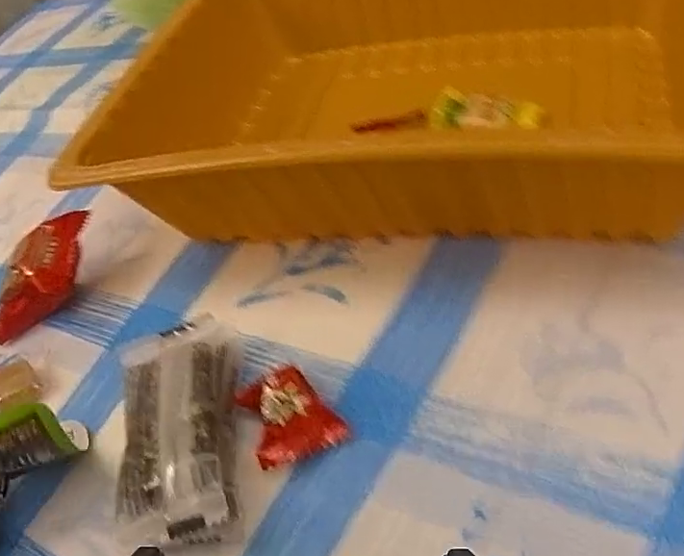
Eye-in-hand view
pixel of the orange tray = (x=399, y=198)
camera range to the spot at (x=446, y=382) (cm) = 24.2
